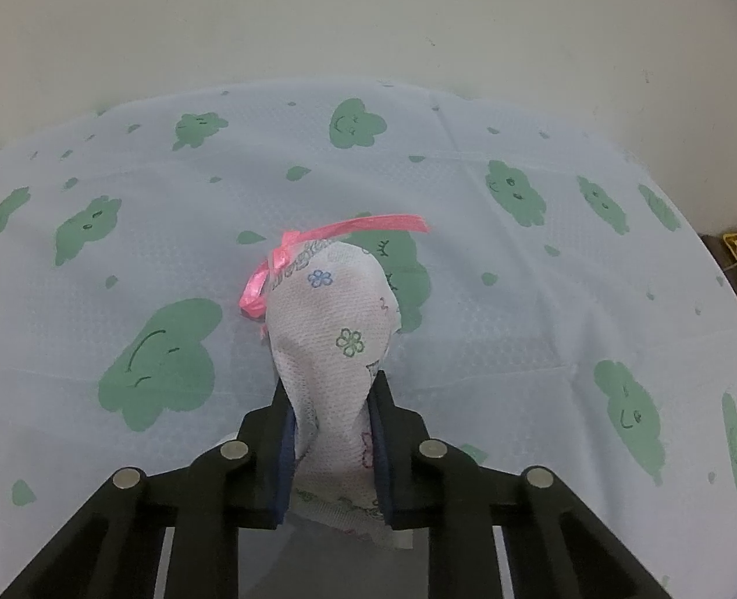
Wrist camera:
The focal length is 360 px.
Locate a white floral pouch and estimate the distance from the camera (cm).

column 334, row 326, 10.3 cm

